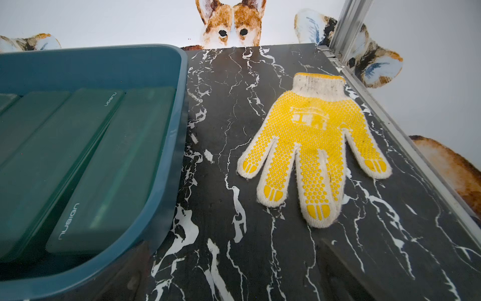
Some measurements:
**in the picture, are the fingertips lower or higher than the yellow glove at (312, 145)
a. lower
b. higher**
a

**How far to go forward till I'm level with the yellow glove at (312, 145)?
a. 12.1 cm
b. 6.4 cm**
a

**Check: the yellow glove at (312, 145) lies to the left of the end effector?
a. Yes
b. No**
b

